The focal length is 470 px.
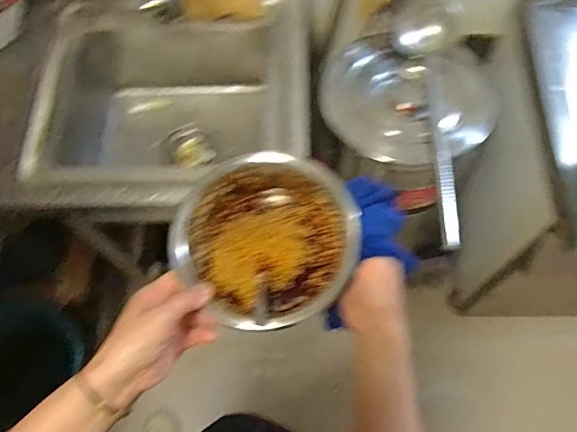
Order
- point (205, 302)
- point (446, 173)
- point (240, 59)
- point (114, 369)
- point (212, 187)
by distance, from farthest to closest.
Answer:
point (240, 59)
point (446, 173)
point (212, 187)
point (205, 302)
point (114, 369)

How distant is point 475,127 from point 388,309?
0.57 m

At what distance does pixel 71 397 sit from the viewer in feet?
1.22

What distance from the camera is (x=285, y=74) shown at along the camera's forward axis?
832mm

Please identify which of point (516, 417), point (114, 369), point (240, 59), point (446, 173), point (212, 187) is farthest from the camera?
point (516, 417)

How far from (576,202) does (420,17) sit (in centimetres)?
45.4

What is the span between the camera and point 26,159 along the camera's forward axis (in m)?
0.82

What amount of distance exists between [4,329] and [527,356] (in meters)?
1.64

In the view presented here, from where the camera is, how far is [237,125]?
1.06m

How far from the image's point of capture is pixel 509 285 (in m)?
1.40

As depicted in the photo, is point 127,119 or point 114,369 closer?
point 114,369

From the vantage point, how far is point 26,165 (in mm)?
808

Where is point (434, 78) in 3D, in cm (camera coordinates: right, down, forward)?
(27.7, -25.9, 88.5)

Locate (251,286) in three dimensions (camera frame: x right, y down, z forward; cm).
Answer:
(-3.7, 7.2, 47.2)

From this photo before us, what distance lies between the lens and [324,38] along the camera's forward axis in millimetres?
1048

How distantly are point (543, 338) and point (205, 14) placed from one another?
1.57m

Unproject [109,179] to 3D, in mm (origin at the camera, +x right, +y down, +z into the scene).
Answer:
(-288, -56, 785)

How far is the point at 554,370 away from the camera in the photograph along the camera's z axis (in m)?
1.65

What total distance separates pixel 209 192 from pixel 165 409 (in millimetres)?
1031

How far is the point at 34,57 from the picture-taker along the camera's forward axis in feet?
3.12

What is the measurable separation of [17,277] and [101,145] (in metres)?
0.33

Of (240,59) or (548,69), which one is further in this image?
(240,59)

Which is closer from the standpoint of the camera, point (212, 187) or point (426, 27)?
point (212, 187)
